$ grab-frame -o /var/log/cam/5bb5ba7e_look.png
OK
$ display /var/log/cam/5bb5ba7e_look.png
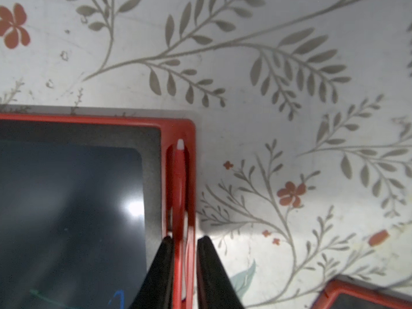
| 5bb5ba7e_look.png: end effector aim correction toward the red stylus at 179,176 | Left: 0.2 inches / up: 1.3 inches. |
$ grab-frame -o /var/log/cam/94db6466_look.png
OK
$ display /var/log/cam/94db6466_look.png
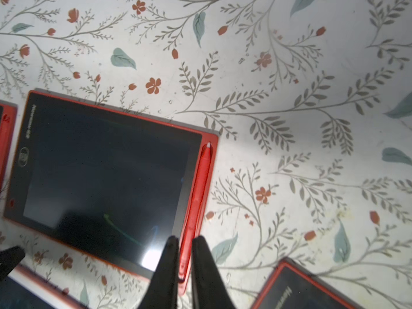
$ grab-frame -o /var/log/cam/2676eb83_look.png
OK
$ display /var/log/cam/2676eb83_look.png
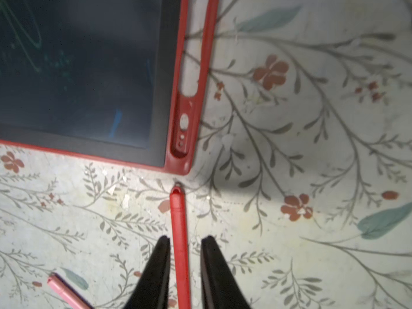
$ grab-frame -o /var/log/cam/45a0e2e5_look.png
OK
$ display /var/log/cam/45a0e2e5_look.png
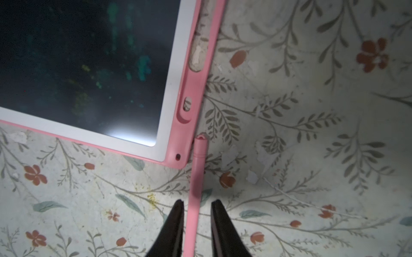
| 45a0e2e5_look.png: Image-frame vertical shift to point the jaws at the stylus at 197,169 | Up. |
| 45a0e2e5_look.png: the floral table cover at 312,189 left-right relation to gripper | Right. |
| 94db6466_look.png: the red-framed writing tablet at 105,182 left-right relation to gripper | Left. |
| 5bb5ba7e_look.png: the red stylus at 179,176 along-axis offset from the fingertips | 0.3 inches. |
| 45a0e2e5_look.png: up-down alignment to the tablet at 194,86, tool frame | Up: 2.7 inches. |
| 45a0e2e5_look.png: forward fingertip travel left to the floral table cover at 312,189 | 0.6 inches. |
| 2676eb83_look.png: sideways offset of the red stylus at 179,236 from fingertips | Left: 0.3 inches. |
